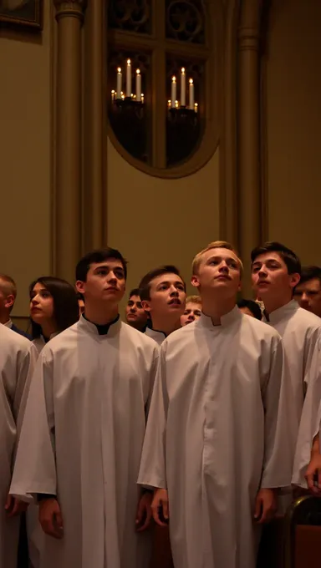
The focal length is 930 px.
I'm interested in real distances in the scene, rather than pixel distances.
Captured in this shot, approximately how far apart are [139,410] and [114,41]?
4.73 meters

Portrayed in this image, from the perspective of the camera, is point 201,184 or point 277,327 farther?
point 201,184

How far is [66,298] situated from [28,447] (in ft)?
4.19

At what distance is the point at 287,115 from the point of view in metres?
8.63

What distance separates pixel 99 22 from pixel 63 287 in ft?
11.0

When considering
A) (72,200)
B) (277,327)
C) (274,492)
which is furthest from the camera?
(72,200)

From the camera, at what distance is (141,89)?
826 cm

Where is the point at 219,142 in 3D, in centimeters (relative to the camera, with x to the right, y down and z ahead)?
(53, -129, 841)

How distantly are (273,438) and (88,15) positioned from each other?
4.93m

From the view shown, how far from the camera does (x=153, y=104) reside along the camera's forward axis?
8.24m

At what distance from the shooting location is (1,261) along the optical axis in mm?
7320

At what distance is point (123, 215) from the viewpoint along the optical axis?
793 cm

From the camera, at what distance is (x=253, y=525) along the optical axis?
3848 mm

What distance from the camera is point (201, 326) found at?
4.24 meters

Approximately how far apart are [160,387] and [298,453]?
0.68 m

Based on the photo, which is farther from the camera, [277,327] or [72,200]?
[72,200]

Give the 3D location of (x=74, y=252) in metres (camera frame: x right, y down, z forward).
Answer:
(-0.69, -0.25, 7.46)

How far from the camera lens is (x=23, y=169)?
7520 mm

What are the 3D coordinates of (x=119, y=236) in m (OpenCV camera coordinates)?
(-0.35, -0.40, 7.90)

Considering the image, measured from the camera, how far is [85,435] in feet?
13.5

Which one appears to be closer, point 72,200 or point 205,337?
point 205,337

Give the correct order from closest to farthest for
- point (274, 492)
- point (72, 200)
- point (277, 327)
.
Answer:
point (274, 492), point (277, 327), point (72, 200)

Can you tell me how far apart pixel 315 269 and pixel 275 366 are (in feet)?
4.41
